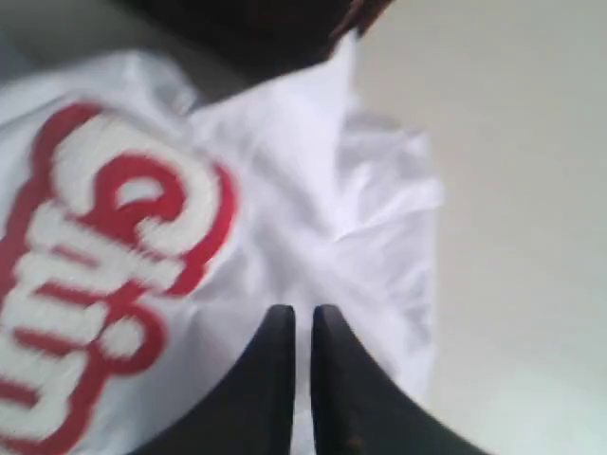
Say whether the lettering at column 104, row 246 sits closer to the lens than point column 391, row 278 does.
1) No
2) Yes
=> 2
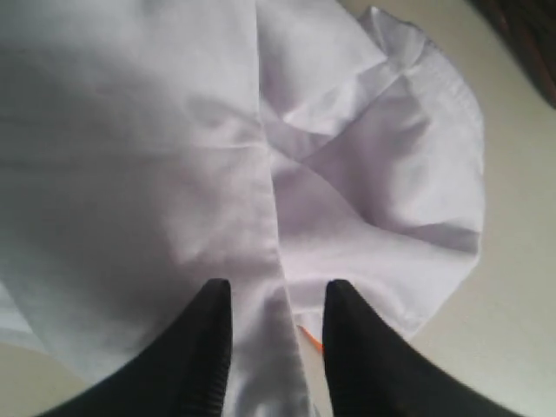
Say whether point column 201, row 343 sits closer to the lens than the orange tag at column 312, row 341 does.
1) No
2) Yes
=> 2
